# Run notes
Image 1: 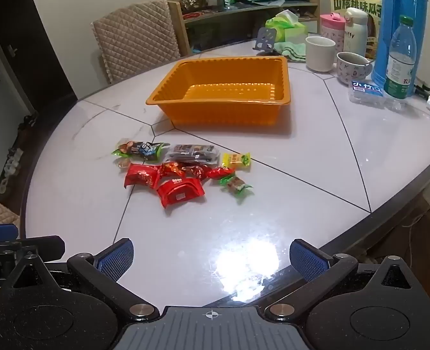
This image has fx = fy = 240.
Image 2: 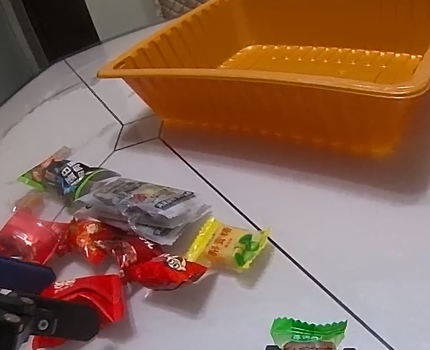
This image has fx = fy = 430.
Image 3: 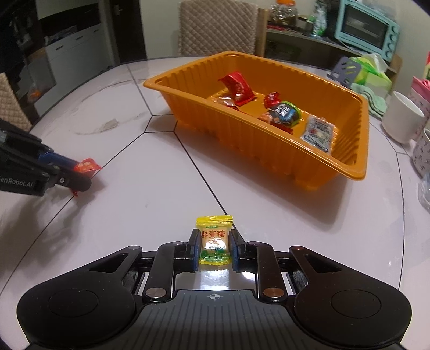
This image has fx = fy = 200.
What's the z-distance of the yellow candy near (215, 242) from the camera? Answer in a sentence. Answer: The scene depth at the yellow candy near (215, 242) is 132 millimetres.
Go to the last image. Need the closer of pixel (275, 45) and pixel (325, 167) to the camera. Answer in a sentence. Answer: Of the two, pixel (275, 45) and pixel (325, 167), the one nearest the camera is pixel (325, 167).
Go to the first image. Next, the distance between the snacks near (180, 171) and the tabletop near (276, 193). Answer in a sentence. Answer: The distance of the snacks near (180, 171) from the tabletop near (276, 193) is about 155 millimetres.
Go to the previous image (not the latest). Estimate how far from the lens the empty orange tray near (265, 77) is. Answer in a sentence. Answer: From where the picture was taken, the empty orange tray near (265, 77) is about 263 millimetres away.
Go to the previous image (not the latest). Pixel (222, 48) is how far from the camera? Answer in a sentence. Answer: Relative to the camera, pixel (222, 48) sits at a depth of 467 millimetres.
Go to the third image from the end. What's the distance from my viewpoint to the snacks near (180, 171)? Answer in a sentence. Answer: Looking through the camera, the snacks near (180, 171) are about 386 millimetres away.
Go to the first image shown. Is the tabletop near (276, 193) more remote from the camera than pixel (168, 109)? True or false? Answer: False
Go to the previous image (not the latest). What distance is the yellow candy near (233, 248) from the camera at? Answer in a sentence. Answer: The yellow candy near (233, 248) lies at roughly 234 millimetres from the camera.
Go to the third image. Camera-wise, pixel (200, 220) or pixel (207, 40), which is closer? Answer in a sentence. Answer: Between pixel (207, 40) and pixel (200, 220), the nearer to the camera turns out to be pixel (200, 220).
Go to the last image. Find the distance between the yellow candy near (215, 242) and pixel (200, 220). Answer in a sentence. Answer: The vector from the yellow candy near (215, 242) to pixel (200, 220) has a length of 24 millimetres.
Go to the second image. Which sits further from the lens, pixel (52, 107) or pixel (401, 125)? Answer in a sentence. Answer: Comparing pixel (401, 125) with pixel (52, 107), the object at greater depth is pixel (52, 107).
